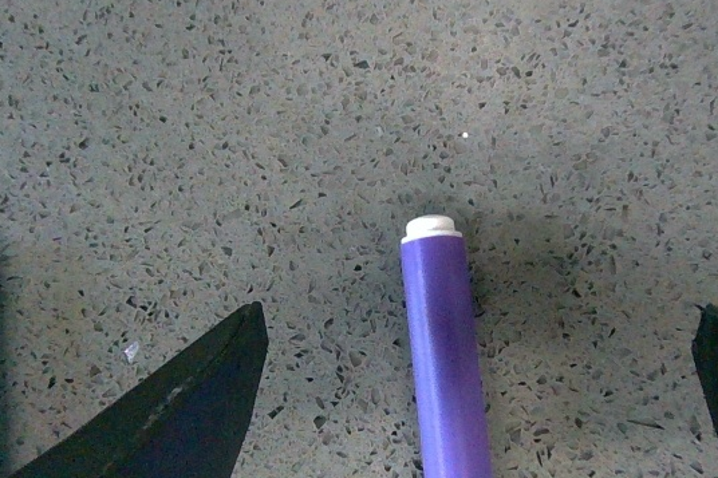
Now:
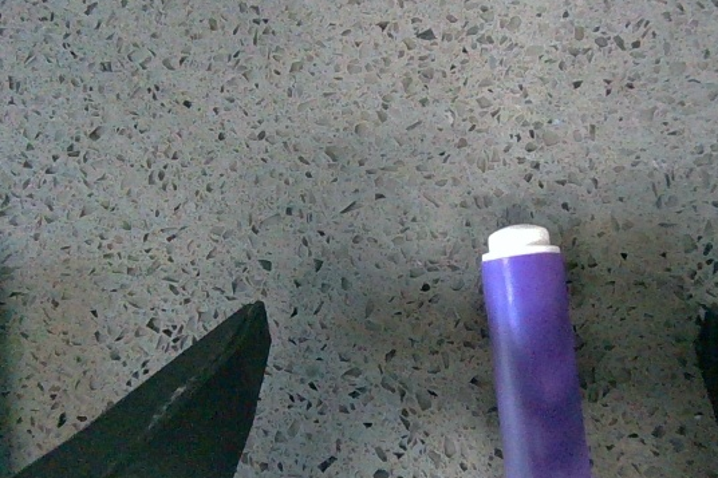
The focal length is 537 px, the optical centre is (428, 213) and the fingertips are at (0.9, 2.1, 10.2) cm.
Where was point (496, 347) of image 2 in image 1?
[410, 312]
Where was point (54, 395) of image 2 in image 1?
[45, 362]
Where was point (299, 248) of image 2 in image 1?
[255, 237]
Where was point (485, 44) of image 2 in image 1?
[409, 72]
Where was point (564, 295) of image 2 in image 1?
[467, 272]
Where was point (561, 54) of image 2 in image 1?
[470, 81]
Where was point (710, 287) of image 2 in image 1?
[584, 265]
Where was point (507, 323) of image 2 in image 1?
[418, 293]
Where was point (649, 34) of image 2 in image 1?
[539, 65]
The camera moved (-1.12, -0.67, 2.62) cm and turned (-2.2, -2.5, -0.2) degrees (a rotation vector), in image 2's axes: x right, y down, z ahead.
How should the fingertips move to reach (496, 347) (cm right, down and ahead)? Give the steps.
In image 1: (410, 312)
Lens distortion: small
Without the rotation = (410, 312) rotated by (2.2, 2.5, 0.2) degrees = (433, 291)
Shift in x = 433 − 496 = -63 px
Pixels from centre = 433 − 428 = 5 px
Depth = (focal length × move right − pixels from centre × move ahead) ÷ shift = (537 × (-1.12) − 5 × 2.62) ÷ (-63) = (-601.44 − 13.1) ÷ (-63) = -614.54 ÷ (-63) = 9.8 cm
Right of the camera = (x − centre x) × depth ÷ focal length = (496 − 428) × 9.8 ÷ 537 = 1.2 cm
Down from the camera = (y − centre y) × depth ÷ focal length = (347 − 213) × 9.8 ÷ 537 = 2.4 cm
From the fingertips = (right, down, depth) − fingertips = (1.2, 2.4, 9.8) − (0.9, 2.1, 10.2) = (0.3, 0.3, -0.4) cm
If I closed now, would that point be between the fingertips? yes
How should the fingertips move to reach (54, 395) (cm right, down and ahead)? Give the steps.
In image 1: (45, 362)
Lens distortion: small
Without the rotation = (45, 362) rotated by (2.2, 2.5, 0.2) degrees = (82, 335)
Shift in y = 335 − 395 = -60 px
Pixels from centre = 335 − 213 = 122 px
Depth = (focal length × move down − pixels from centre × move ahead) ÷ shift = (537 × (-0.67) − 122 × 2.62) ÷ (-60) = (-359.79 − 319.64) ÷ (-60) = -679.43 ÷ (-60) = 11.3 cm
Right of the camera = (x − centre x) × depth ÷ focal length = (54 − 428) × 11.3 ÷ 537 = -7.9 cm
Down from the camera = (y − centre y) × depth ÷ focal length = (395 − 213) × 11.3 ÷ 537 = 3.8 cm
From the fingertips = (right, down, depth) − fingertips = (-7.9, 3.8, 11.3) − (0.9, 2.1, 10.2) = (-8.8, 1.7, 1.1) cm
If I closed now, would that point be between the fingertips? no
